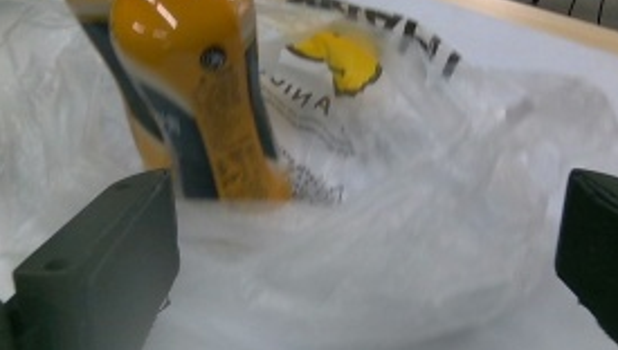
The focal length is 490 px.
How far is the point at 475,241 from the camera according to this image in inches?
9.57

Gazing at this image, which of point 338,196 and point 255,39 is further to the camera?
point 338,196

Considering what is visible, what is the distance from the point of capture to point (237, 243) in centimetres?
24.1

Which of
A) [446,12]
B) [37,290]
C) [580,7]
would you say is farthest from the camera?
[580,7]

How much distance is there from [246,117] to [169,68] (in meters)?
0.042

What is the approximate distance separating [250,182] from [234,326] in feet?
0.222

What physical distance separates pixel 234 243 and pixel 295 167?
6.8cm

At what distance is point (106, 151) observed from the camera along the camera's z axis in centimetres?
29.9

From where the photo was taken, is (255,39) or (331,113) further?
(331,113)

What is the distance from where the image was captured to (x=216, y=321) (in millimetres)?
232

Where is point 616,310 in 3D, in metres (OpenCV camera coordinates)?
(0.052, 0.023, 0.081)

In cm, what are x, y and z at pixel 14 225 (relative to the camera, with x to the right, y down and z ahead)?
(-17.2, 2.9, 29.0)

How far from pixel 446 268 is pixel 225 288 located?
108mm

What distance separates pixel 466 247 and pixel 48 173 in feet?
0.810

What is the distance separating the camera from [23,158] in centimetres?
31.1

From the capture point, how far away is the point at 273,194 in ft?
0.829

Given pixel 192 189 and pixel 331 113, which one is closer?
pixel 192 189

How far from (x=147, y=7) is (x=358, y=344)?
163 mm

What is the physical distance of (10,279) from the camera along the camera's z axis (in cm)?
26.4

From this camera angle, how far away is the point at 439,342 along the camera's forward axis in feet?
0.699

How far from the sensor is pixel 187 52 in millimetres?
181

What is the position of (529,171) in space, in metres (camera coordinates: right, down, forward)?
(0.124, -0.002, 0.271)

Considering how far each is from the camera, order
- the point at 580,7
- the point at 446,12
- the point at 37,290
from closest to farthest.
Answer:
the point at 37,290, the point at 446,12, the point at 580,7
